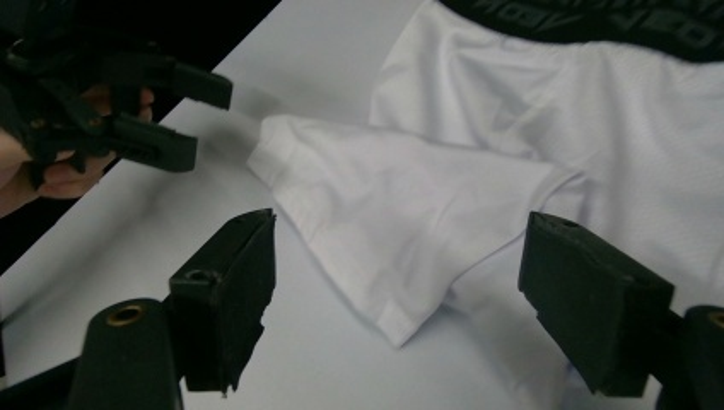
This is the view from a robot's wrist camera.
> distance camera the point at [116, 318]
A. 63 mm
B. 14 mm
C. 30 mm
A
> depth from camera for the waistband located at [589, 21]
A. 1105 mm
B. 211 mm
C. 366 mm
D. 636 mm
B
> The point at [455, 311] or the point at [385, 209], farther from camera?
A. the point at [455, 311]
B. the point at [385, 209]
B
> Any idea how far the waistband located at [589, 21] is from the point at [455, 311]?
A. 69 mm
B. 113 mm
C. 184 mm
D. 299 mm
C
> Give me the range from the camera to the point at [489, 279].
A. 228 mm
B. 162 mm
B
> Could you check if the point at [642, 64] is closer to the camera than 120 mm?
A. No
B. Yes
A
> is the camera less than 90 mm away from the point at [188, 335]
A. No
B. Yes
B
